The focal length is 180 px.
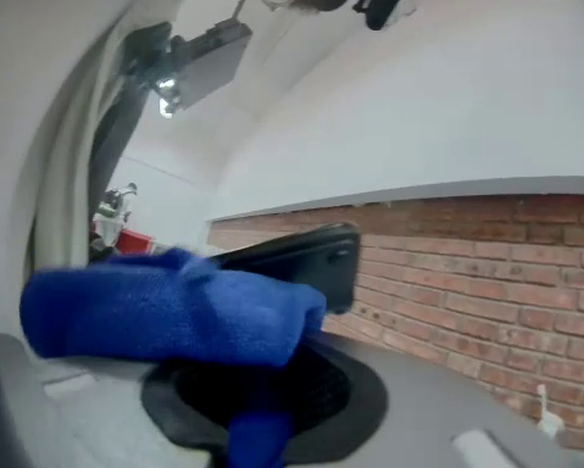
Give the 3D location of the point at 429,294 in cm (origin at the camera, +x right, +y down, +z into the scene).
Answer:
(47.1, 20.0, 54.7)

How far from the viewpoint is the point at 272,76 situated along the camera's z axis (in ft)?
6.254

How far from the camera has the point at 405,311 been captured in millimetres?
590

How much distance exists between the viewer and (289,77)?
74.24 inches

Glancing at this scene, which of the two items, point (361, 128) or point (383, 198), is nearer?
point (383, 198)

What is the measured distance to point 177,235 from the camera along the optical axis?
10.848 ft

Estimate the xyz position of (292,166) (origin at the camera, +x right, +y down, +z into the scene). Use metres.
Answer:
(0.006, -0.493, 1.306)

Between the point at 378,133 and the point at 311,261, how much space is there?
893 millimetres

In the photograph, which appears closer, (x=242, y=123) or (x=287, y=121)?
(x=287, y=121)

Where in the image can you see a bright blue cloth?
(171, 311)

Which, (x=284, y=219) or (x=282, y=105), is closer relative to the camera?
(x=284, y=219)

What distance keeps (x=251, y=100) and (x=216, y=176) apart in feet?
6.193

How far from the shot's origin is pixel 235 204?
2.154 meters

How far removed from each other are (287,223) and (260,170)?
0.772m

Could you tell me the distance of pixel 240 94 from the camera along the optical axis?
2278 millimetres

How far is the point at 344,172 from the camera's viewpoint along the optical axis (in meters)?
0.859

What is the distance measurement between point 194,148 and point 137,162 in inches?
49.20

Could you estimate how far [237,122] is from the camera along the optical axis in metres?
2.925
